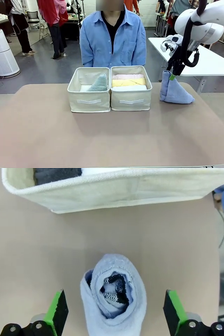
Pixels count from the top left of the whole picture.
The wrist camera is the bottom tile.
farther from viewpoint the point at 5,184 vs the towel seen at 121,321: point at 5,184
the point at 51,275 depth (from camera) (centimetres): 31.4
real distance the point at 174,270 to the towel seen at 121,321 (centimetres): 20.6
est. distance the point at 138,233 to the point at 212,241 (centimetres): 14.0
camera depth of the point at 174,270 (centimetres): 30.0
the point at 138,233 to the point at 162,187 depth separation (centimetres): 9.6
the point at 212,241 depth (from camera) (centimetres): 29.2
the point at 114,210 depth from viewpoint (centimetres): 29.6
